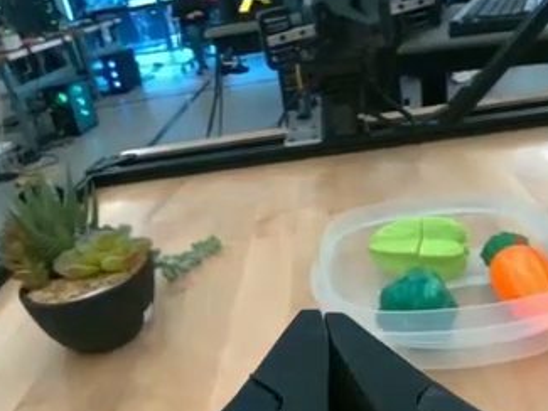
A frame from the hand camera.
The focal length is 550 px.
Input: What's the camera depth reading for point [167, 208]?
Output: approximately 680 mm
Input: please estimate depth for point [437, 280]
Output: approximately 347 mm
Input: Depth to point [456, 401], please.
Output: approximately 68 mm
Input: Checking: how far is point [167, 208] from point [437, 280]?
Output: approximately 410 mm
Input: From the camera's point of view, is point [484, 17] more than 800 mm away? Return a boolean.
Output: true
